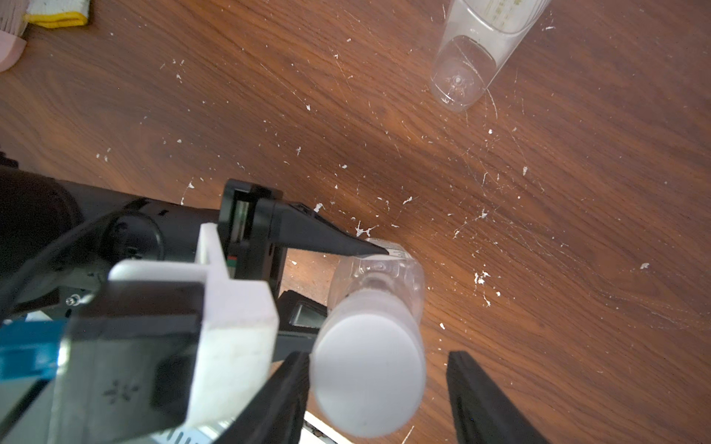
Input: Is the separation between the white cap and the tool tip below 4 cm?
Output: yes
